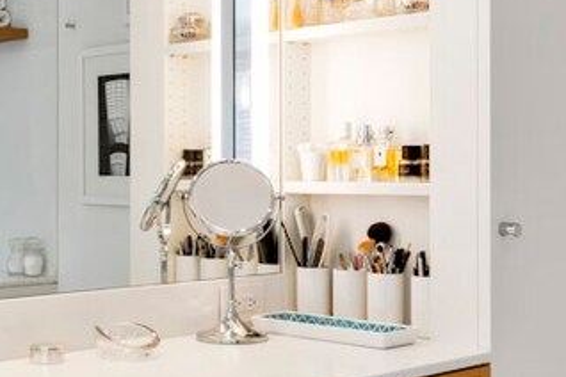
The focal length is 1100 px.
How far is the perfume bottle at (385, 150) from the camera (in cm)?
235.8
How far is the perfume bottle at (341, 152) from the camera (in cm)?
244.5
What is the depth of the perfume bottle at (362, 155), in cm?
240.6
